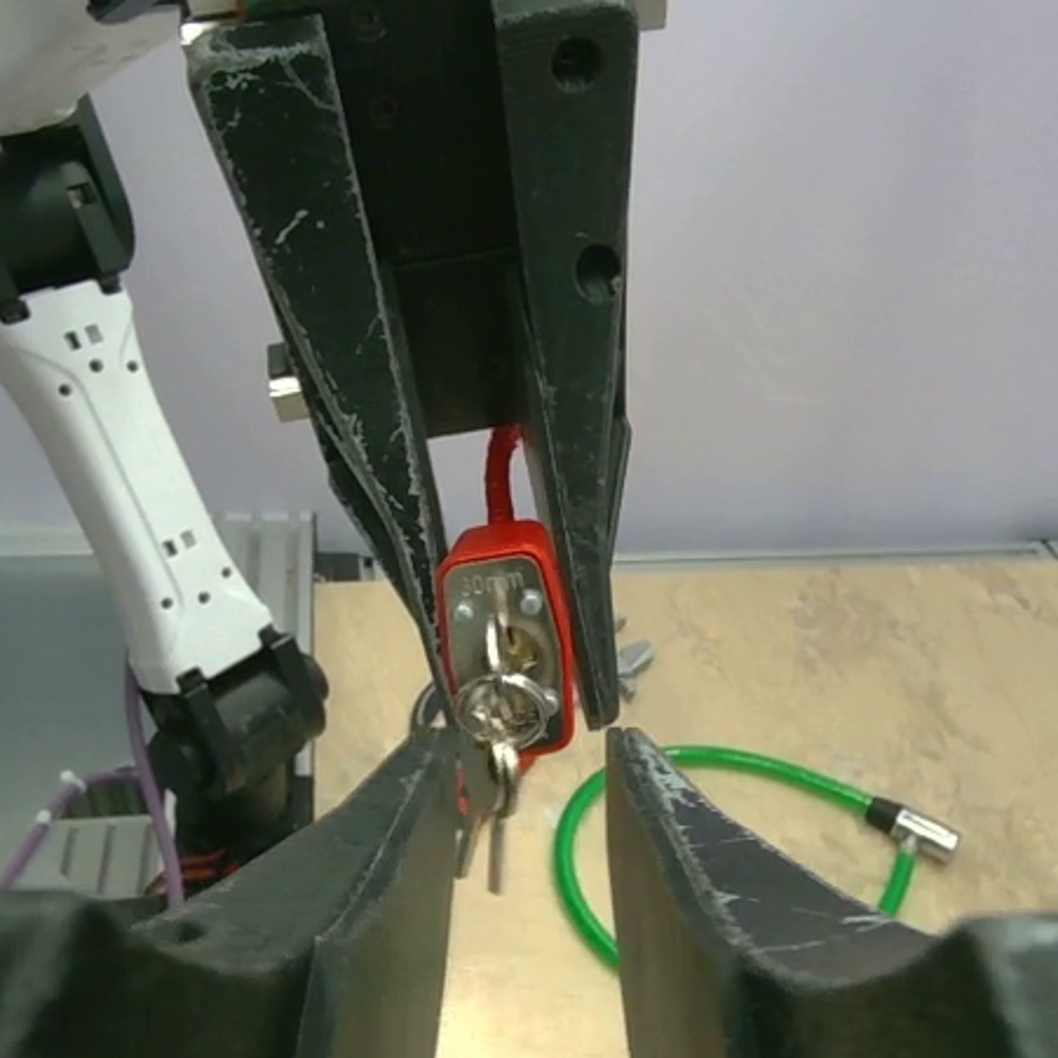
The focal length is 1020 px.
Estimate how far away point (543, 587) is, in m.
0.154
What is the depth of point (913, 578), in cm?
88.0
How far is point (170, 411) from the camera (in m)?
0.762
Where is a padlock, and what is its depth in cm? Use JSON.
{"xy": [500, 568], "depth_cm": 15.4}
